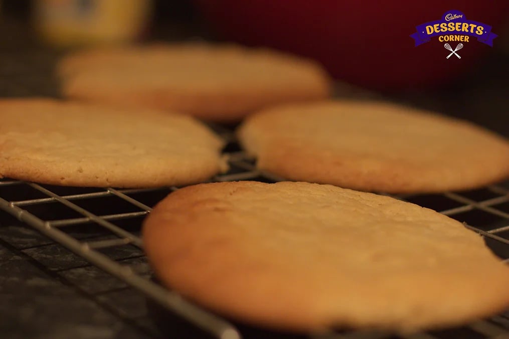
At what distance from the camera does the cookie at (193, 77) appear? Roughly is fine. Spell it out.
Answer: Thirty-two centimetres.
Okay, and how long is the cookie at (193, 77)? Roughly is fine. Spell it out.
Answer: Nine centimetres.
